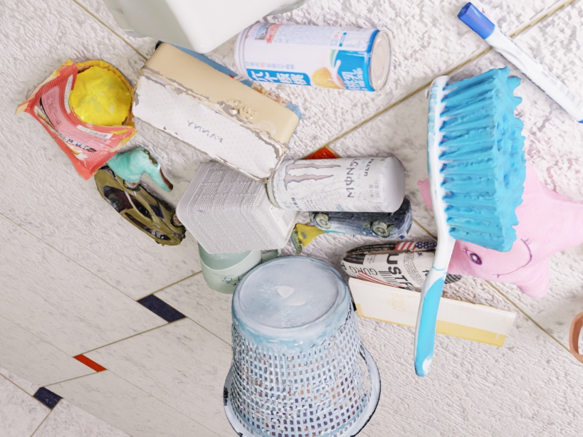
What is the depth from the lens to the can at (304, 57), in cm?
57.9
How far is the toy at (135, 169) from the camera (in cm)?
85.8
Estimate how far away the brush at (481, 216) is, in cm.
60.1
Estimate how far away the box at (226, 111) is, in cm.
68.8
